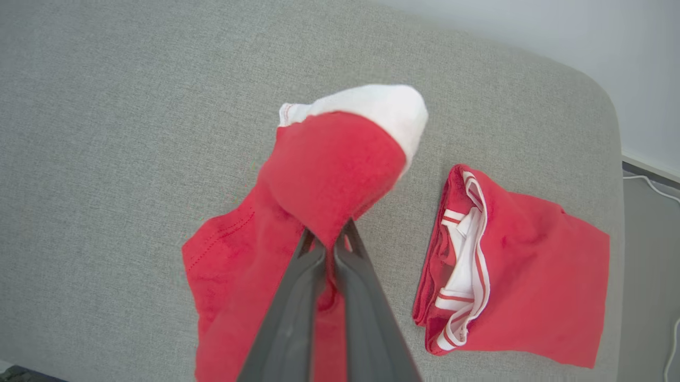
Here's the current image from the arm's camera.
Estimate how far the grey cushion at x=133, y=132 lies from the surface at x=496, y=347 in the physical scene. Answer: I'd say 15.1 inches.
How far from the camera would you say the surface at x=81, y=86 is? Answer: 9.4 inches.
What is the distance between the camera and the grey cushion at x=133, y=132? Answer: 9.3 inches.
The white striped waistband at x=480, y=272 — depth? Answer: Close to 9.0 inches.
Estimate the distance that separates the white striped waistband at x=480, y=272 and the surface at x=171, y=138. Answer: Estimated: 12.0 inches.
